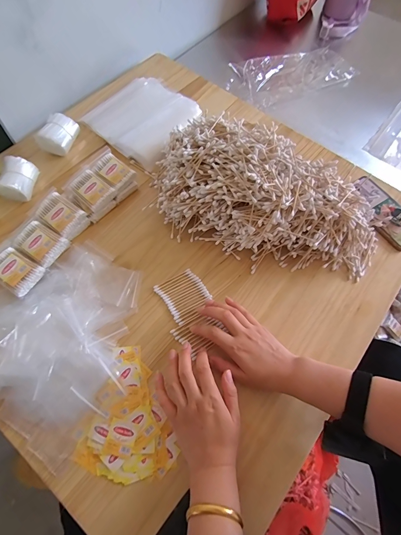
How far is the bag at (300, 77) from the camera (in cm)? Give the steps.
Endpoints: (227, 88), (347, 62)
Real span ~ 34.8 cm
Span in the image = sqrt((347 - 227)**2 + (88 - 62)**2) = 123 px
Focal length ~ 280 px
Depth = focal length * real span / span in the image = 280 * 34.8 / 123 = 79.2 cm
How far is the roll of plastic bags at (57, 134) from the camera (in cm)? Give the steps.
Endpoints: (69, 117), (46, 151)
Real span ~ 8.4 cm
Span in the image = sqrt((69 - 46)**2 + (151 - 117)**2) = 41 px
Depth = focal length * real span / span in the image = 280 * 8.4 / 41 = 57.4 cm
